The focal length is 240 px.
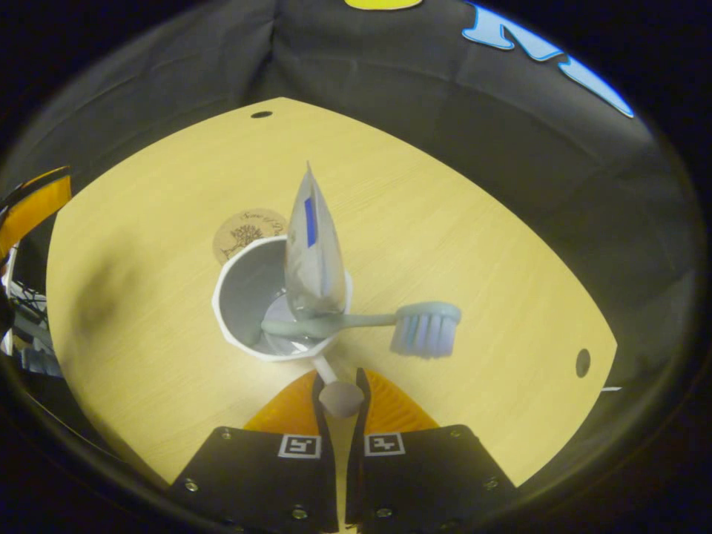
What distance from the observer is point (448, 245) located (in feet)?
0.95

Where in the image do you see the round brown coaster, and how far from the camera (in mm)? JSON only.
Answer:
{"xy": [246, 228], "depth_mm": 266}

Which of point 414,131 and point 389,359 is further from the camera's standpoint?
point 414,131

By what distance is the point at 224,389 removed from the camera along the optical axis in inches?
6.93

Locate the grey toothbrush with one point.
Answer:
[383, 321]

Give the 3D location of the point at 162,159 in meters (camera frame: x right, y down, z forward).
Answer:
(-0.404, -0.269, 0.331)

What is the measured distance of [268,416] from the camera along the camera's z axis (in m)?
0.08

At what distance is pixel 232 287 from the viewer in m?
0.13

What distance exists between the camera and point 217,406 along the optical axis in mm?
165

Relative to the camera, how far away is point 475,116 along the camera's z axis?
34.5 centimetres

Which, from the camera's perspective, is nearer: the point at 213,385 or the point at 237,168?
the point at 213,385

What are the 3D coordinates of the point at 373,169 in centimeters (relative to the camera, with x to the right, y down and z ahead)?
(2.9, -17.4, 34.6)

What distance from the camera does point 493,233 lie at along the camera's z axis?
31.4cm

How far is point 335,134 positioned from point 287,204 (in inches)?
8.94

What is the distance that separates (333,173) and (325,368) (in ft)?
0.99

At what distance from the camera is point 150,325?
19.0cm

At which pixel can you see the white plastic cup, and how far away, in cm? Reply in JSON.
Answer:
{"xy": [235, 297], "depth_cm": 13.5}

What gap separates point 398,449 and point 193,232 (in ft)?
1.07

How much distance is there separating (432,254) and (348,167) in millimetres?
199

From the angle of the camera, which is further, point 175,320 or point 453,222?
point 453,222
